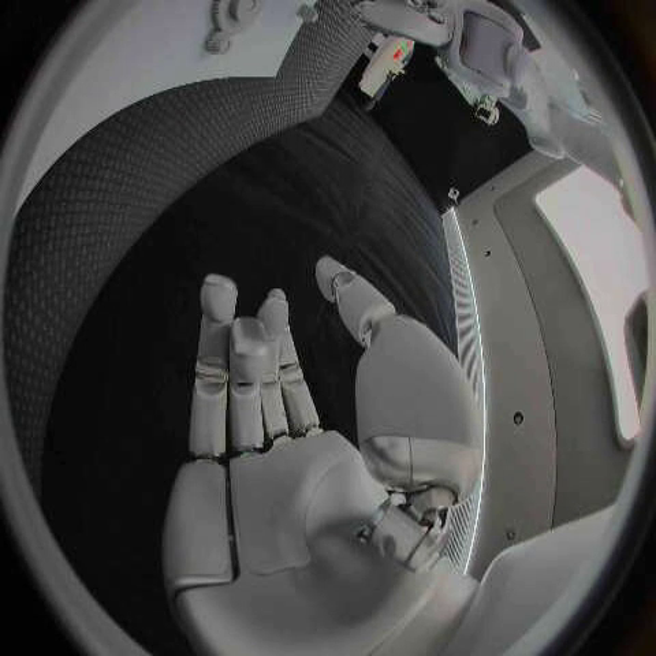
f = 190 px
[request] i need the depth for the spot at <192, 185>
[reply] 8.1 in
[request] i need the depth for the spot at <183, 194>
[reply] 8.0 in
